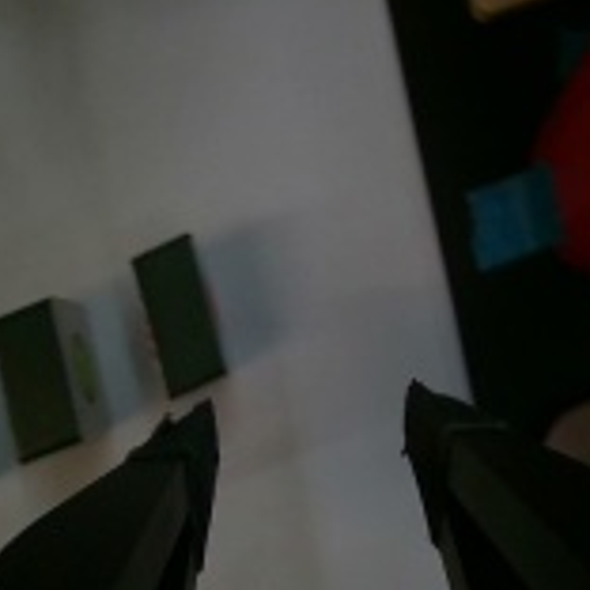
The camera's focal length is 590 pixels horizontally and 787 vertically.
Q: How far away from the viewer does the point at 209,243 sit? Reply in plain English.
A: The point at 209,243 lies at roughly 22.5 centimeters from the camera.
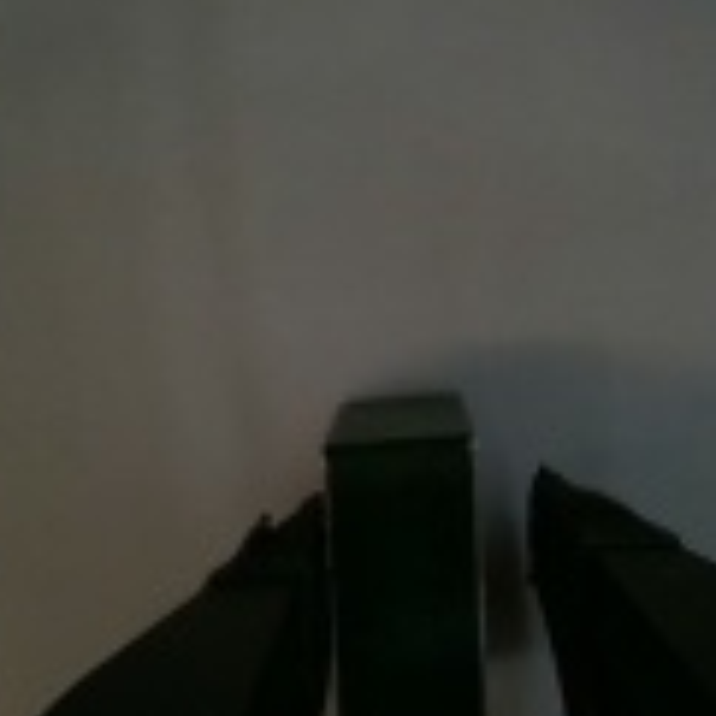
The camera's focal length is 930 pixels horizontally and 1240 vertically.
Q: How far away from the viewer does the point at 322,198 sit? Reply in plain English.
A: The point at 322,198 lies at roughly 15.8 centimeters from the camera.
